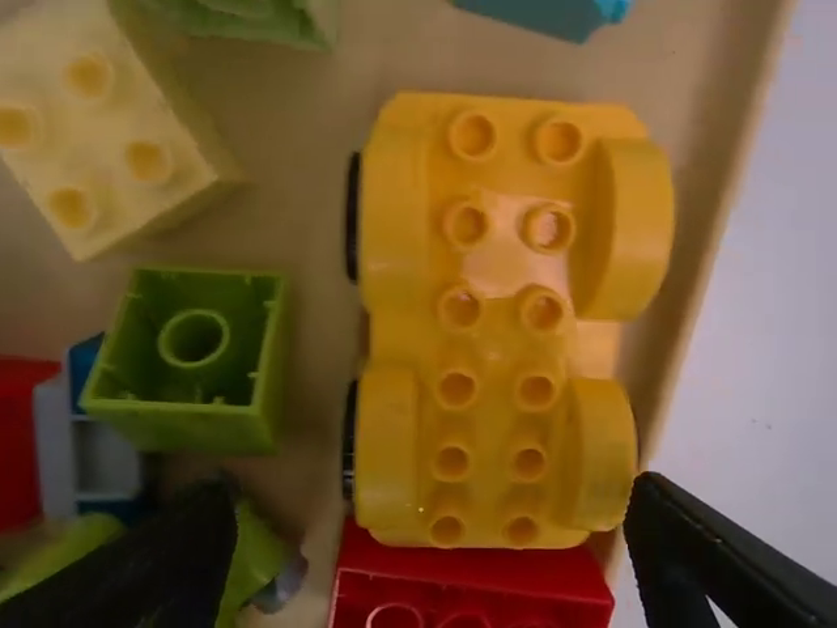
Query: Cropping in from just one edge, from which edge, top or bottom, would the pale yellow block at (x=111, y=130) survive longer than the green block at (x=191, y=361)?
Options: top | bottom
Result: bottom
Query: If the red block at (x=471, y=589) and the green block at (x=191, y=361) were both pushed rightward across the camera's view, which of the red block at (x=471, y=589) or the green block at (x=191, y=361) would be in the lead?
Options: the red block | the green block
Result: the red block
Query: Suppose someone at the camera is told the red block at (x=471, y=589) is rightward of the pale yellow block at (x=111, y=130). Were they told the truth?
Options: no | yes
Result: yes
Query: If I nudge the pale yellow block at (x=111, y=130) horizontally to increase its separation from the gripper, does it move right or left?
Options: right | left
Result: left
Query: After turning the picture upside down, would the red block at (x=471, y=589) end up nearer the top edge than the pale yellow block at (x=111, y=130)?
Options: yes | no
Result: yes
